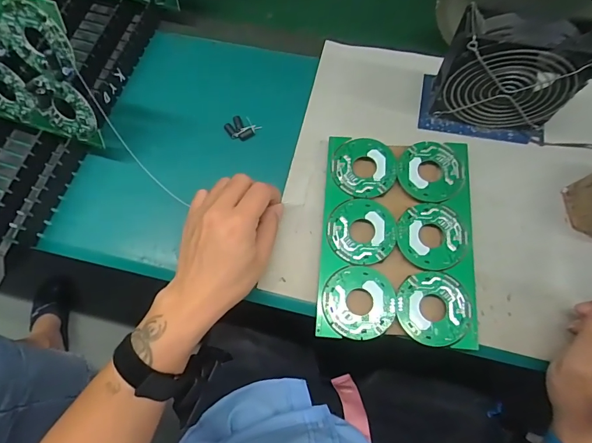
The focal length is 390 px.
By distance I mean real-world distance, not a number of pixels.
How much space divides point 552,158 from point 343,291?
0.25 meters

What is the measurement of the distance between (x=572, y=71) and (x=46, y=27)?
1.476 ft

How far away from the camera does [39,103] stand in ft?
1.33

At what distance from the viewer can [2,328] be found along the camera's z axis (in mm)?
1152

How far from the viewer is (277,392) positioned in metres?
0.53

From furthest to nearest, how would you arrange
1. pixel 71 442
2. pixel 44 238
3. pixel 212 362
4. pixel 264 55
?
1. pixel 264 55
2. pixel 44 238
3. pixel 212 362
4. pixel 71 442

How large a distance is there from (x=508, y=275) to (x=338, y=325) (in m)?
0.17

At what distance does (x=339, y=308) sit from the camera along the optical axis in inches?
14.90

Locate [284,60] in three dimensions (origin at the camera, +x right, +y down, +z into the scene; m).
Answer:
(-0.014, -0.198, 0.482)

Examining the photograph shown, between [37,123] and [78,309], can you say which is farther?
[78,309]

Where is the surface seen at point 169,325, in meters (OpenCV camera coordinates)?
(-0.108, 0.089, 0.338)

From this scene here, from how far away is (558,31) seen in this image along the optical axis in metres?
0.33

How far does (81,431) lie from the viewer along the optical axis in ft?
1.05

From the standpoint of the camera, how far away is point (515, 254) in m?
0.38

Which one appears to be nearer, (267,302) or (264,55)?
(267,302)

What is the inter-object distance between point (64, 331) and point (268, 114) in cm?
99.0

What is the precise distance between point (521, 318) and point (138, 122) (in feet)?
1.52

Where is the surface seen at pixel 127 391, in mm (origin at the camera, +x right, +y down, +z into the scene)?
(-140, 142, 329)

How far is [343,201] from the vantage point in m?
0.41

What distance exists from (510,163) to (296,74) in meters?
0.26

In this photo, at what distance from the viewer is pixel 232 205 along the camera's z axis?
1.158 feet

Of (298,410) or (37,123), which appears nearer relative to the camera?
(37,123)

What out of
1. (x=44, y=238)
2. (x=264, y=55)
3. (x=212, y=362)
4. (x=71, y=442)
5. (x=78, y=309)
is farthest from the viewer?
(x=78, y=309)
